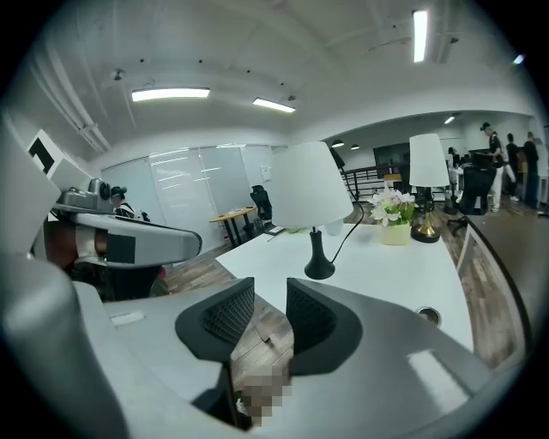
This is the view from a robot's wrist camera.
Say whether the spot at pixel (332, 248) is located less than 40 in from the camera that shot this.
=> Yes.
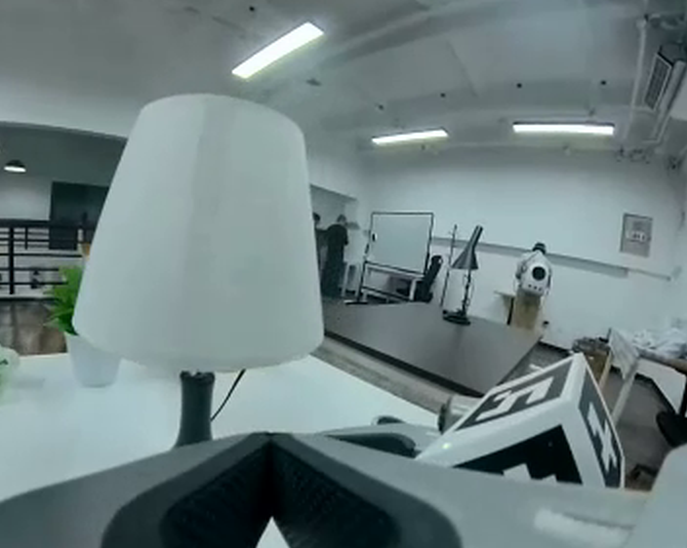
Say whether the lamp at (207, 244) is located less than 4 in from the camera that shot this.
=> No.
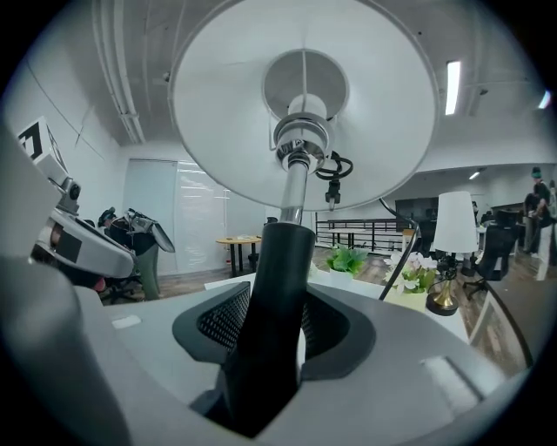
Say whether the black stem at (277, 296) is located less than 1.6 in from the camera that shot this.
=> No.
